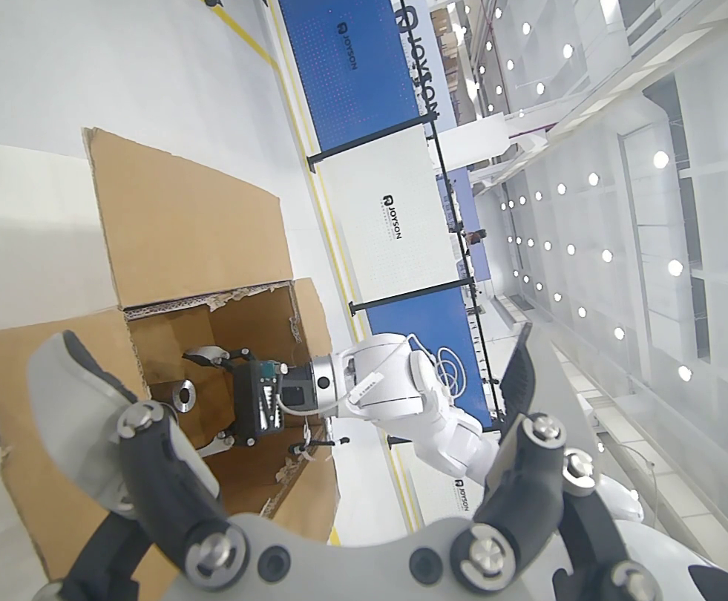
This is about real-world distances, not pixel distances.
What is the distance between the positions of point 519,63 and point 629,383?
586.4 cm

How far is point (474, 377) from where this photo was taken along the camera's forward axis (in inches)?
129.87

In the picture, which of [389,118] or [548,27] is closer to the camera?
[389,118]

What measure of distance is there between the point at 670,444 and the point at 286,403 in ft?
22.25

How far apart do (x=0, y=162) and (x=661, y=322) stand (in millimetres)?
6710

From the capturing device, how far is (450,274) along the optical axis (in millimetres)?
3104

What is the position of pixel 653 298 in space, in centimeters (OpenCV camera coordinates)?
(424.8, -3.1, 518.0)

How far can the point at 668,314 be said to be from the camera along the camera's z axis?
195.75 inches

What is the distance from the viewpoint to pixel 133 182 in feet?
0.80

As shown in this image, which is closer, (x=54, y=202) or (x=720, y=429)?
(x=54, y=202)

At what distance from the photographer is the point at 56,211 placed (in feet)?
1.15

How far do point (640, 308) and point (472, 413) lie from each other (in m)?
3.92

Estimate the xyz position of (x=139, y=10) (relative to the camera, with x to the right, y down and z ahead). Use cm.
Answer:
(-95.2, -123.4, 143.3)

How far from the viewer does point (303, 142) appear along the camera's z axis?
313.3 cm

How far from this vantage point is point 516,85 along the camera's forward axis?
659.8cm

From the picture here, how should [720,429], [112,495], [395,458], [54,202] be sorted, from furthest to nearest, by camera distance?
1. [720,429]
2. [395,458]
3. [54,202]
4. [112,495]

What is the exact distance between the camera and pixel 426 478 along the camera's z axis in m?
3.56

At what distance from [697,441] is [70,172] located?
6647 mm

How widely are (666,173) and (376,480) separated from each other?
5245mm

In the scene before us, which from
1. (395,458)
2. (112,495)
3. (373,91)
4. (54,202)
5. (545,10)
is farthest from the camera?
(545,10)

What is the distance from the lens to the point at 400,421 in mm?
434

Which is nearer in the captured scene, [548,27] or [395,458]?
[395,458]

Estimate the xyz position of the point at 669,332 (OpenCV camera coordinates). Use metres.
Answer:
(4.361, 0.444, 4.993)
